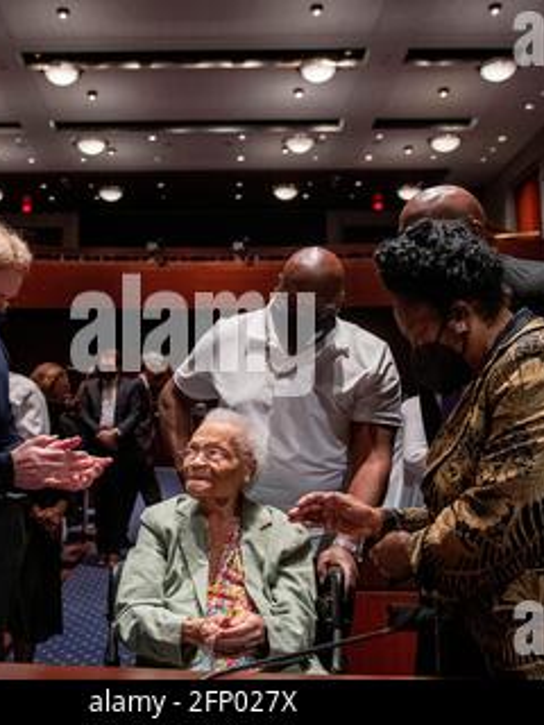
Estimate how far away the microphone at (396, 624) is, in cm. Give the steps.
Edges: (205, 677), (432, 609)
Actual size across the view ≈ 39.2 cm
Size in the image = √((432 − 205)² + (677 − 609)²) = 237 px
Focal length ≈ 740 px
Distance from the camera = focal length × actual size / size in the image = 740 × 39.2 / 237 = 122.4 cm
